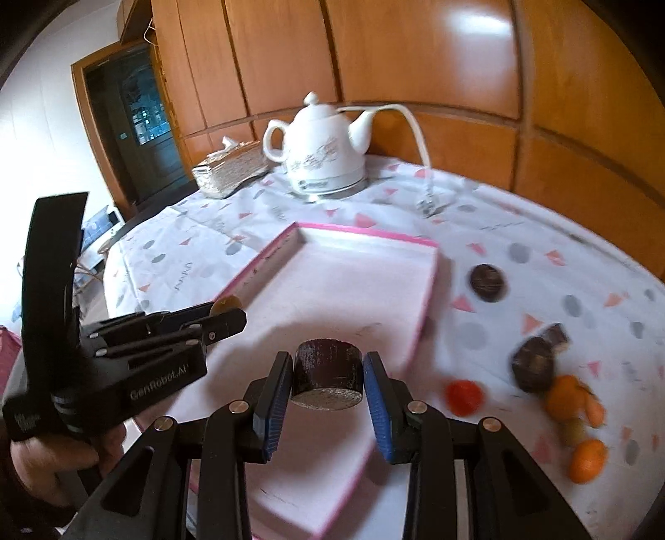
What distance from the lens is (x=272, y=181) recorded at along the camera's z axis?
0.564 metres

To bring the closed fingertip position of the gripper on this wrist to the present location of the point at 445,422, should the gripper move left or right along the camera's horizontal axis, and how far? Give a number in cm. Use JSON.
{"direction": "right", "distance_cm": 3.7}

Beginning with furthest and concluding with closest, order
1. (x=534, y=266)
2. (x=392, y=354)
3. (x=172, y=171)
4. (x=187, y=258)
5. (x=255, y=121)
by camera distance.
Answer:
1. (x=172, y=171)
2. (x=255, y=121)
3. (x=187, y=258)
4. (x=534, y=266)
5. (x=392, y=354)

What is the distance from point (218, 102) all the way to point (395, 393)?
1064 mm

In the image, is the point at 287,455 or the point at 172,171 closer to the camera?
the point at 287,455

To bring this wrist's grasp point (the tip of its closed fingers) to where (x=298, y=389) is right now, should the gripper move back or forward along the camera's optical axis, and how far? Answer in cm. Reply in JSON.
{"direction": "back", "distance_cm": 1.8}

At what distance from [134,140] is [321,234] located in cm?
440.0

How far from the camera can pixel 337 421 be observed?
6.69 inches

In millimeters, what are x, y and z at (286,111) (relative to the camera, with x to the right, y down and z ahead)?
(-110, -490, 574)

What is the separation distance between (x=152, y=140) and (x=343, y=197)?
4.270m

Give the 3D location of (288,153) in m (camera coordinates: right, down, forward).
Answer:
(-0.068, -0.244, 0.409)

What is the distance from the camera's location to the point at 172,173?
3.276 meters

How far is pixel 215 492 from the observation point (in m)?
0.042

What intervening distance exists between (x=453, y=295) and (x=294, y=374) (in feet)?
0.649

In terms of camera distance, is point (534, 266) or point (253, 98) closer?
point (534, 266)

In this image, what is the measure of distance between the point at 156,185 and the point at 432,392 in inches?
175.92

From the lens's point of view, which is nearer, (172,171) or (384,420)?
(384,420)

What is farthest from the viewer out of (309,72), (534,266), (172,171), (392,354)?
(172,171)

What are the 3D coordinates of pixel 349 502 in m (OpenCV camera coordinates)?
(0.015, 0.142, 0.126)

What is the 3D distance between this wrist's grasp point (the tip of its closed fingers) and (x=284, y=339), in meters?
0.110

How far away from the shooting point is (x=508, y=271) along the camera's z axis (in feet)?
0.829

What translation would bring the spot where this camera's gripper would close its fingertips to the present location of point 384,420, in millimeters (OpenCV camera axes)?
(18, 7, -53)

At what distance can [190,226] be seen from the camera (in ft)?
1.585

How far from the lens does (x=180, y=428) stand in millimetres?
68

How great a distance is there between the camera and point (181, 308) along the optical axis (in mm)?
291

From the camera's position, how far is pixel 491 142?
1.033 feet
